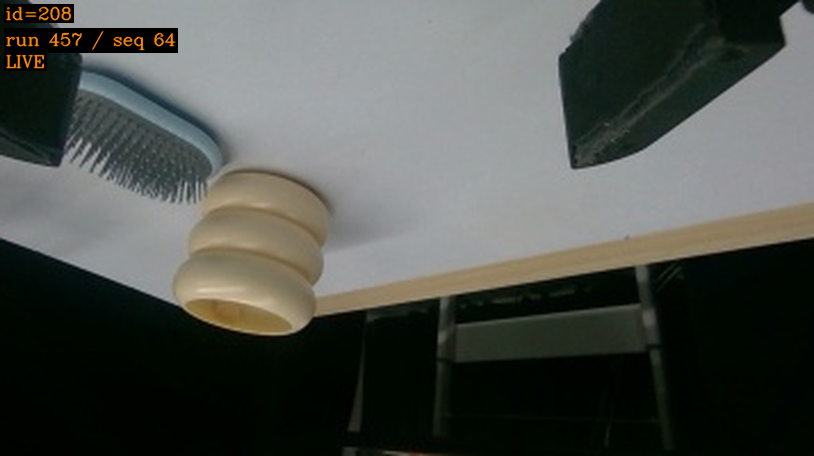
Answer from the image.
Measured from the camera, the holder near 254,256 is 0.332 m away.
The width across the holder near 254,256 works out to 0.096 m.
